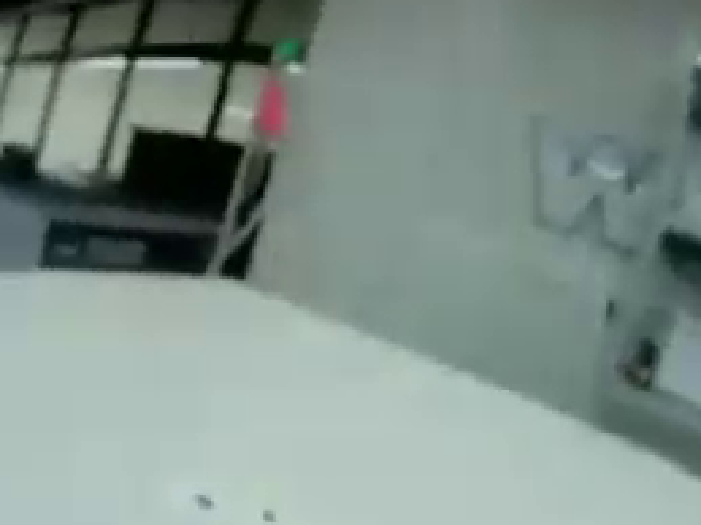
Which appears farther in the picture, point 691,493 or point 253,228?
point 253,228

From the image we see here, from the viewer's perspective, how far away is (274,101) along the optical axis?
2.589 metres

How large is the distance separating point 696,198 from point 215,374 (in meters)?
1.836

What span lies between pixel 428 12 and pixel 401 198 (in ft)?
3.019

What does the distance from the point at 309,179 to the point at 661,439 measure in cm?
189.0

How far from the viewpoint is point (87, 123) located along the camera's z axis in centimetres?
430.9

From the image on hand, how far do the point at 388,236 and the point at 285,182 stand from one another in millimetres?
558

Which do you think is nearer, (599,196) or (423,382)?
(423,382)

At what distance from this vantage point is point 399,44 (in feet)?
8.449

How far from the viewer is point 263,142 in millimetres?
2612

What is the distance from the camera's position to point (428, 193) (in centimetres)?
253.3

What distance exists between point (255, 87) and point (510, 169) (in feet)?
6.514

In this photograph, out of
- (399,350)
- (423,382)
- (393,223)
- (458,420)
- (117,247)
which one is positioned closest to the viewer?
(458,420)

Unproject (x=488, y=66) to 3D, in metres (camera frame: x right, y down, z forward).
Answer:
(0.644, -0.897, 2.463)

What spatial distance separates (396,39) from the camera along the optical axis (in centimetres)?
257.8

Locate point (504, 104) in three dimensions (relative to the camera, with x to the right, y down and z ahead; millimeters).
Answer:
(697, -713, 2440)

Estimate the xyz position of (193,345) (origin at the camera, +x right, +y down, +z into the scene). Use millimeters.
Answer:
(-158, 82, 561)

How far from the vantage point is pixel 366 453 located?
419 mm

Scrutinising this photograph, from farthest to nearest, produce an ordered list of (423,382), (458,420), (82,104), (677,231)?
(82,104), (677,231), (423,382), (458,420)

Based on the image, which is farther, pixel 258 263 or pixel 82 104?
pixel 82 104

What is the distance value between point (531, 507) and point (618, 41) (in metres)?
2.456

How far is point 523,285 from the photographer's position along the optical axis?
43.88 inches

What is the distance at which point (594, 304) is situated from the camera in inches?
41.28
